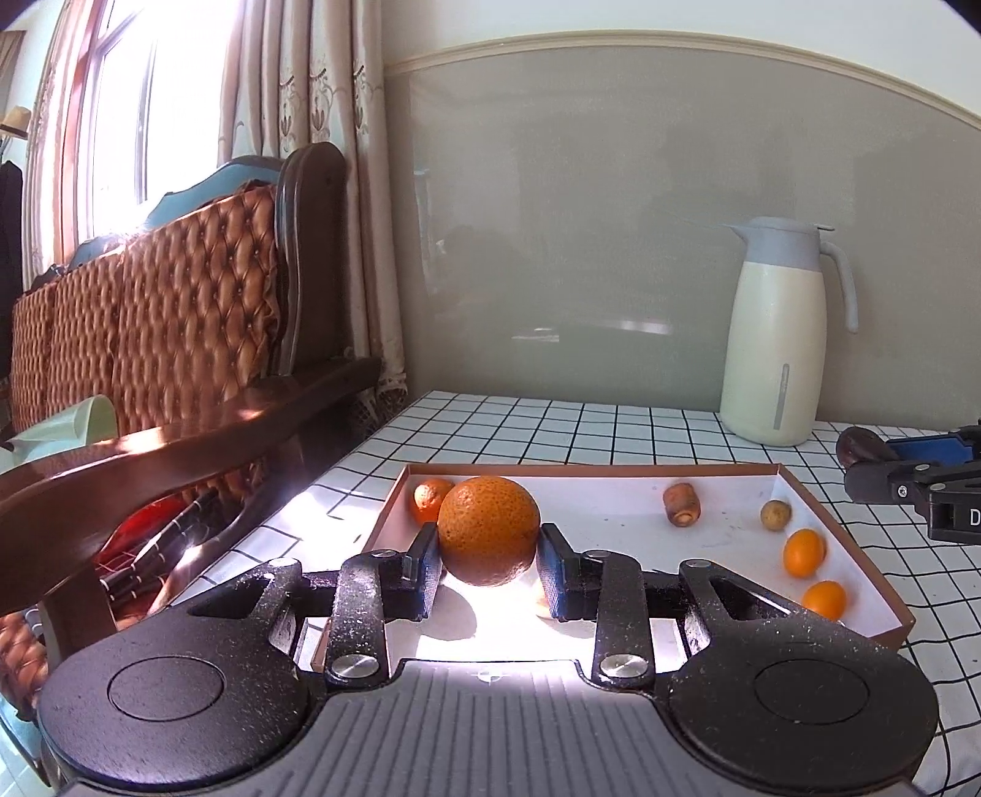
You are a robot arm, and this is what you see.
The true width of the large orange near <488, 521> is 3.1 cm.
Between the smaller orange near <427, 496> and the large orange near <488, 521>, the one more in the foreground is the large orange.
